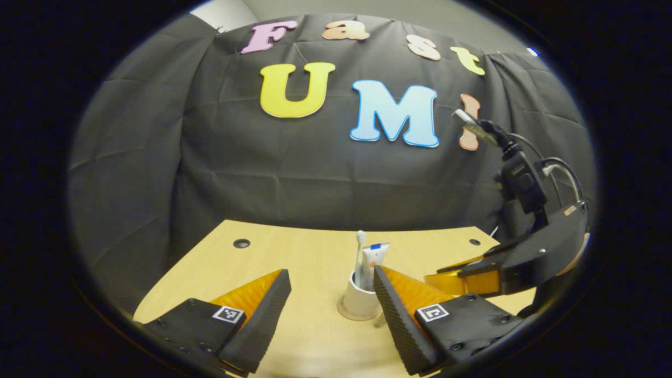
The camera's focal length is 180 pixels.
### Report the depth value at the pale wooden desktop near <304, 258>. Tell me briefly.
Roughly 49.6 cm.

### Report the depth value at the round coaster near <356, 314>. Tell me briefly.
Roughly 28.6 cm.

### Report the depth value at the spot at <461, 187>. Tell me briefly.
Roughly 76.4 cm.

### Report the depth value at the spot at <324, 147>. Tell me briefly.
Roughly 77.4 cm.

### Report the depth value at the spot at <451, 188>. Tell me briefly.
Roughly 77.0 cm.

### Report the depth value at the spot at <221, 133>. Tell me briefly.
Roughly 73.7 cm.

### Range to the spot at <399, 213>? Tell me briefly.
Approximately 81.4 cm.

